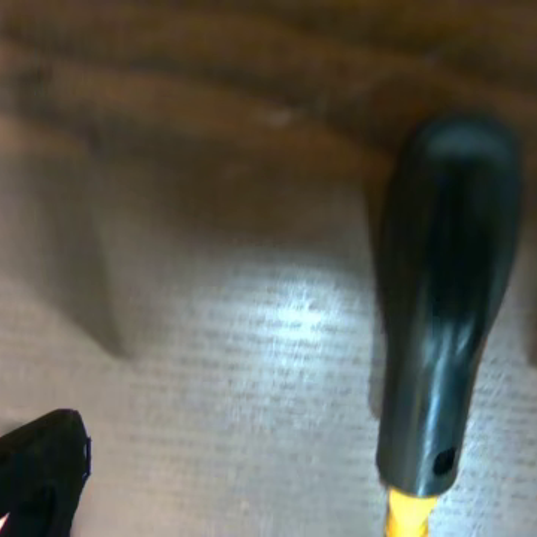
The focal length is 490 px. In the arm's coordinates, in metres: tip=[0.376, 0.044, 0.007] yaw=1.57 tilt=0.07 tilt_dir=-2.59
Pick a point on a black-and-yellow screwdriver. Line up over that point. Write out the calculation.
Black-and-yellow screwdriver: pixel (451, 208)
Going straight down, the gripper lands at: (323, 381)
Offset right in the picture ≈ 0.022 m
Offset up in the picture ≈ 0.047 m
Picture right, in the arm's axes = (cos(yaw), sin(yaw)) = (cos(1.57), sin(1.57)) = (0.001, 1.000)
Picture up, in the arm's axes = (-sin(yaw), cos(yaw)) = (-1.000, 0.001)
Move = offset right × picture right + offset up × picture up = 0.022 × (0.001, 1.000) + 0.047 × (-1.000, 0.001) = (-0.047, 0.022) m
Goal = tip + move = (0.376, 0.044) + (-0.047, 0.022) = (0.329, 0.066) m
Distance to move = √((-0.047)² + 0.022²) = 0.052 m
Lined up already (within 0.02 m)? 0.052 ≥ 0.02, so no
